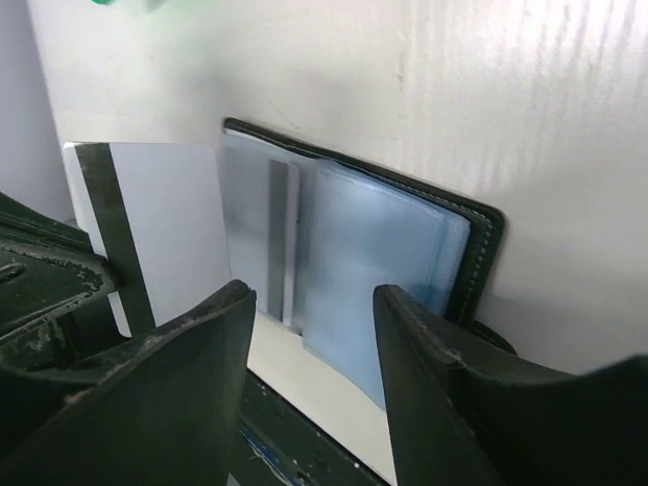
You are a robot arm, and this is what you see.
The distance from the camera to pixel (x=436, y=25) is 129 millimeters.
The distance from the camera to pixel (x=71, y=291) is 161 millimeters.
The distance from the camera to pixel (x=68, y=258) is 156 millimeters.
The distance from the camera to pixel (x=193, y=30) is 233 millimeters.
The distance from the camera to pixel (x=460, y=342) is 88 millimeters.
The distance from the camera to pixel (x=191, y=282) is 167 millimeters.
